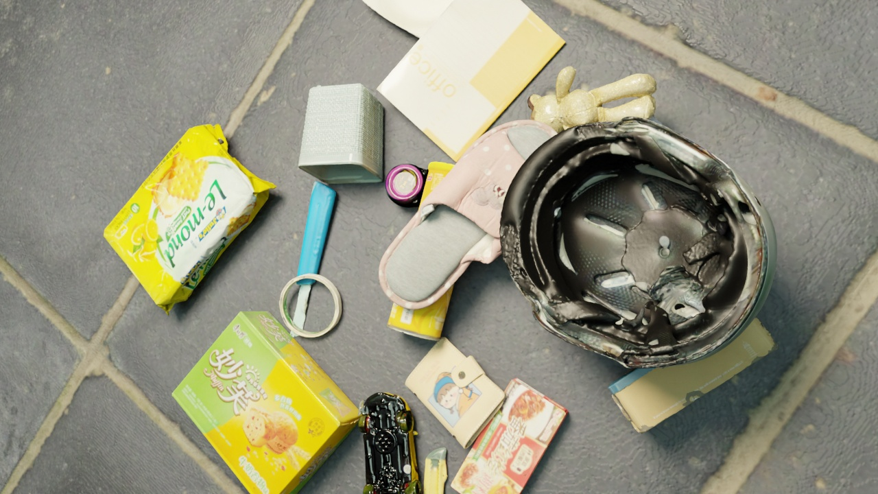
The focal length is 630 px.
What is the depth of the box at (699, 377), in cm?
67.5
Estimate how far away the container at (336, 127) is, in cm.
83.3
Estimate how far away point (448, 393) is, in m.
0.761
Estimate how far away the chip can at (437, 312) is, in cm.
78.3
